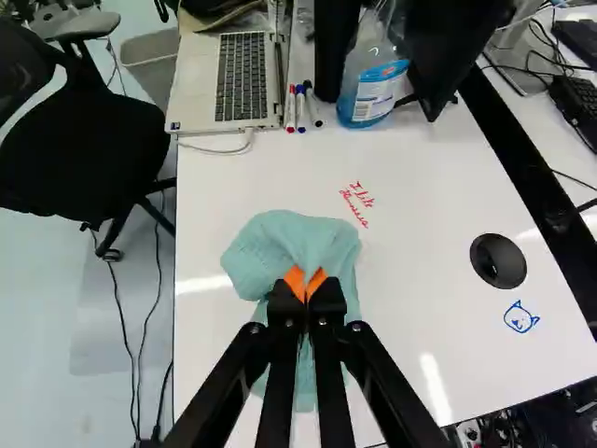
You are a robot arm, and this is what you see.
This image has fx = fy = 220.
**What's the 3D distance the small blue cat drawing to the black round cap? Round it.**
about 8 cm

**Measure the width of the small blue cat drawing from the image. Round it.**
about 4 cm

